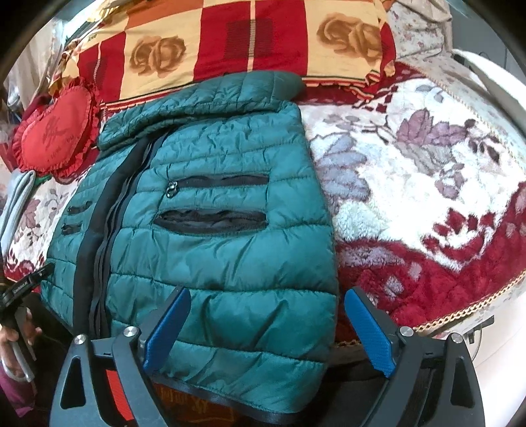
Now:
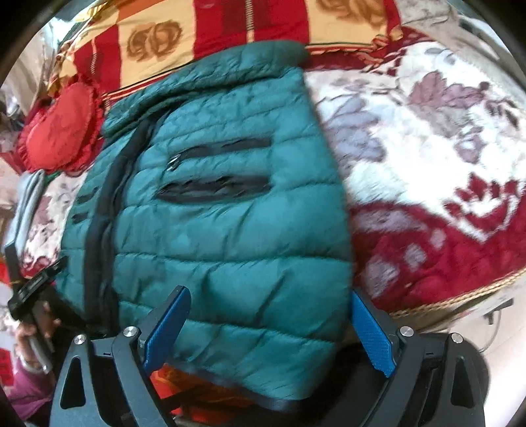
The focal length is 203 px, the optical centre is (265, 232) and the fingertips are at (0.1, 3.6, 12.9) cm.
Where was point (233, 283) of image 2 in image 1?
[231, 310]
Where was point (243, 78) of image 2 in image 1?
[242, 109]
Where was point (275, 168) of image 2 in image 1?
[272, 207]
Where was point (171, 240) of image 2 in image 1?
[169, 267]
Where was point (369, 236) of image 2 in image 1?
[352, 270]
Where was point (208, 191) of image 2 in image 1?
[207, 222]
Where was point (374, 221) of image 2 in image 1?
[358, 256]
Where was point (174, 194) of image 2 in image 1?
[173, 222]
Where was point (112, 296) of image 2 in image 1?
[105, 314]
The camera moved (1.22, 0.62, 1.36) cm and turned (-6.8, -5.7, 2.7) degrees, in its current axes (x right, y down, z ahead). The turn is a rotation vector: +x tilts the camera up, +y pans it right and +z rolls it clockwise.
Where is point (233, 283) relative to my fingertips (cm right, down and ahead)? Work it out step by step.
Match in image 1: (231, 310)
Lens distortion: small
With the camera's turn undone = (231, 310) rotated by (6.8, 5.7, -2.7) degrees = (255, 284)
Parallax in x = 255 - 233 = 22 px
Pixels from centre = 255 - 265 = -10 px
Depth = (focal length * move right - pixels from centre * move ahead) / parallax = (203 * 1.22 - (-10) * 1.36) / 22 = (247.66 - (-13.6)) / 22 = 261.26 / 22 = 11.9 cm
Right of the camera = (x - centre x) * depth / focal length = (233 - 265) * 11.9 / 203 = -1.9 cm
Down from the camera = (y - centre y) * depth / focal length = (283 - 232) * 11.9 / 203 = 3.0 cm
Offset = (right, down, depth) - fingertips = (-1.9, 3.0, 11.9) - (0.1, 3.6, 12.9) = (-2.0, -0.6, -1.0) cm
Is that point where the fingertips would close? maybe
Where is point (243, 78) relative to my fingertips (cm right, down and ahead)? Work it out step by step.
Match in image 1: (242, 109)
Lens distortion: too large to triangulate
Depth by eye ~ 22.0 cm
Right of the camera ~ -2.9 cm
Down from the camera ~ -21.2 cm
Offset = (right, down, depth) - fingertips = (-2.9, -21.2, 22.0) - (0.1, 3.6, 12.9) = (-3.0, -24.8, 9.1) cm
Is that point where the fingertips would close? no
